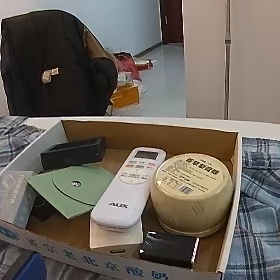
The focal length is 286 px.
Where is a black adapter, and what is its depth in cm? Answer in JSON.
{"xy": [168, 251], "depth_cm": 20.3}
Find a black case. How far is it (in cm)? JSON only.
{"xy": [73, 152], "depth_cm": 30.0}
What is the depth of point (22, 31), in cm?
120.5
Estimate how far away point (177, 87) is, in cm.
267.9
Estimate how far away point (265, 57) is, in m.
1.37
